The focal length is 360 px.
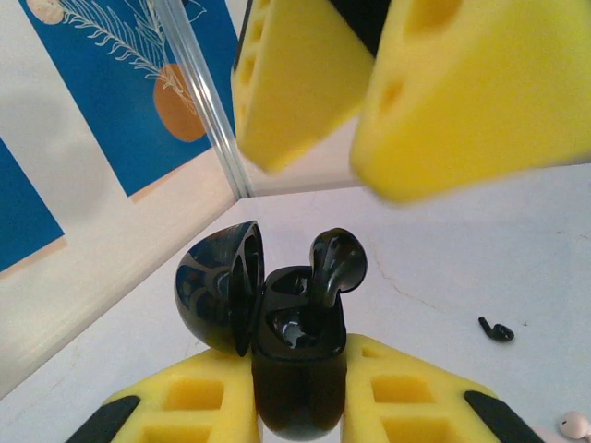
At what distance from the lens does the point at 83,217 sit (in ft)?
1.891

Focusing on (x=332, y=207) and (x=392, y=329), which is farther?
(x=332, y=207)

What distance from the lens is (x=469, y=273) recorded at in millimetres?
385

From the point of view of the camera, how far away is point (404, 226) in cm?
51.2

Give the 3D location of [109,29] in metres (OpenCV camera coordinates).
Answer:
(-0.330, -0.338, 0.636)

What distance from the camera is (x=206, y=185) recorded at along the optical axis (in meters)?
0.806

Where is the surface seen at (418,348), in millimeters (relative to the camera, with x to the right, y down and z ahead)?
(109, 113, 320)

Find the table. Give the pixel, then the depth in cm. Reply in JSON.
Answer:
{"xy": [463, 249], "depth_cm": 42.3}

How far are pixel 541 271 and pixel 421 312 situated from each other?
12.4cm

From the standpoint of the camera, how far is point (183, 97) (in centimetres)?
76.8

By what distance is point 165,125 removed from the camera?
28.58 inches

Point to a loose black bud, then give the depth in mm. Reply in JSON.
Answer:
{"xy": [496, 329], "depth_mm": 303}

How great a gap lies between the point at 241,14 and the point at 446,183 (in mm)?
748

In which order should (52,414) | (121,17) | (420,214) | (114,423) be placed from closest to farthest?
(114,423) < (52,414) < (420,214) < (121,17)

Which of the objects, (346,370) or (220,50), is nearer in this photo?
(346,370)

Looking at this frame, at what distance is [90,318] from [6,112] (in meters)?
0.323

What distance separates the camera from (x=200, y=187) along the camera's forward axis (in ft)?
2.600

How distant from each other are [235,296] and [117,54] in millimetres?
723

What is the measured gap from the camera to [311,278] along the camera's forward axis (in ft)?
0.285

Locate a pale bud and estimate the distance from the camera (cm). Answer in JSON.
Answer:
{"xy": [573, 425], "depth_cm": 22.3}

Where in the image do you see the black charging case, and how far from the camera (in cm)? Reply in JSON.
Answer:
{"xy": [295, 346], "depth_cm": 7.2}
